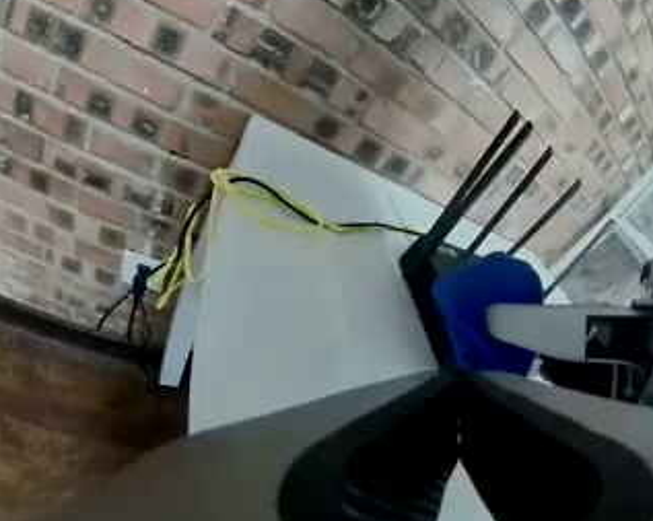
> distance camera the cloth near (483, 303)
Give it in meters.
Approximately 0.205 metres.
> Find the distance between the router near (425, 274) and the camera. Give it in meters.
Approximately 0.333 metres.
> More than 0.2 metres between the camera and the spot at (429, 289)? Return a boolean.
True
> Given the spot at (546, 64) and the spot at (528, 202), return the one farther from the camera.
The spot at (528, 202).
